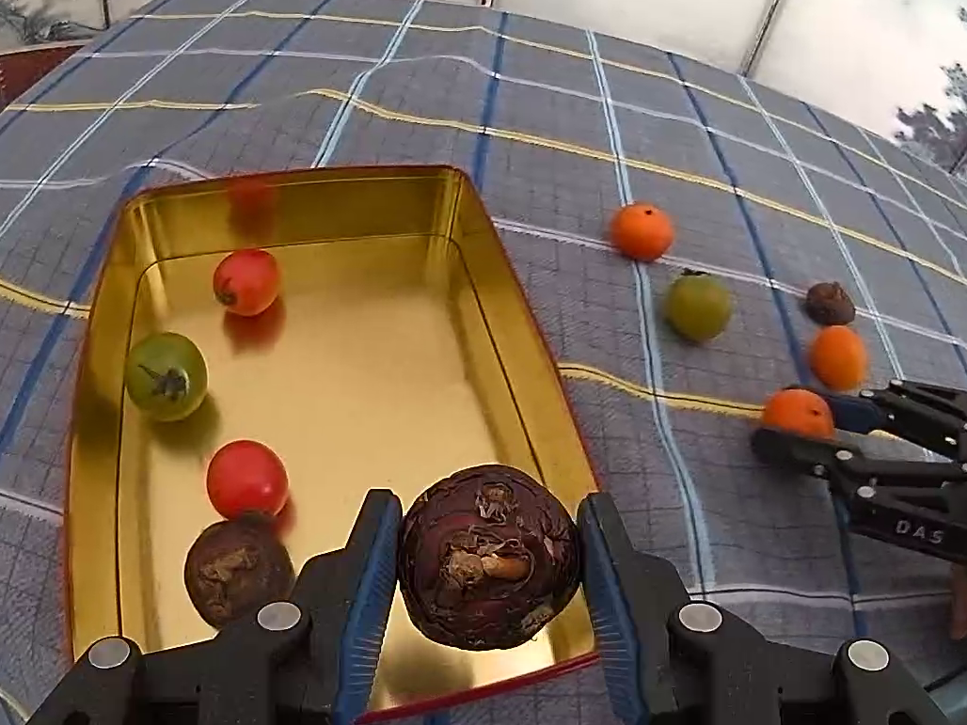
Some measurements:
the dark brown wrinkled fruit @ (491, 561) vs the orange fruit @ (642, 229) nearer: dark brown wrinkled fruit
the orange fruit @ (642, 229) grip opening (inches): 1.5
